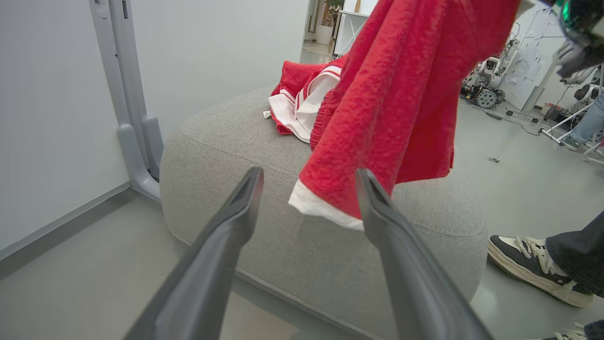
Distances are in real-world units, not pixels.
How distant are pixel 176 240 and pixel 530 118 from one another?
365.2 cm

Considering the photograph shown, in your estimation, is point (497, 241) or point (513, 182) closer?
point (497, 241)

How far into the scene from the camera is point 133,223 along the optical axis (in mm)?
613

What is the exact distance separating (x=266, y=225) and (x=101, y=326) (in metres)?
0.39

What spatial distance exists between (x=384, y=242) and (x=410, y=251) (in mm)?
12

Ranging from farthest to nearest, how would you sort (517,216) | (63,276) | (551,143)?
(551,143)
(517,216)
(63,276)

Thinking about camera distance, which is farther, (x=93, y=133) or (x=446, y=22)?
(x=93, y=133)

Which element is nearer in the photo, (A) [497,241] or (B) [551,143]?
(A) [497,241]

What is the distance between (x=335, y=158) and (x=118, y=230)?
26.55 inches

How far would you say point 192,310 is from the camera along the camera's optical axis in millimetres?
56

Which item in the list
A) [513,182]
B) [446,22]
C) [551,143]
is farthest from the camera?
[551,143]

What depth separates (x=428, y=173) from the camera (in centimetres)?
21.7

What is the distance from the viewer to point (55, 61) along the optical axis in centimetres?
40.4

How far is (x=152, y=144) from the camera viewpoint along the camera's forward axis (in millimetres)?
647

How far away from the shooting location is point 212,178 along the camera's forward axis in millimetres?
367

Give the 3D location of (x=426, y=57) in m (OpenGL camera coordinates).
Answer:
(0.081, 0.080, -0.148)

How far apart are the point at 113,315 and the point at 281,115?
1.657ft

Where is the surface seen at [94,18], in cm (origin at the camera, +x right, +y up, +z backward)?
(-42.3, 32.7, -43.3)

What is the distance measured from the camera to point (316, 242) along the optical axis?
0.33 meters

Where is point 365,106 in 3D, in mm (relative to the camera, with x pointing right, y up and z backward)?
(45, 52, -161)

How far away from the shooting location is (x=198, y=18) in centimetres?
64.3

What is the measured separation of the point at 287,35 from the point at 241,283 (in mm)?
1103

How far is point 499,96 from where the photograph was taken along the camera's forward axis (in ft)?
9.28
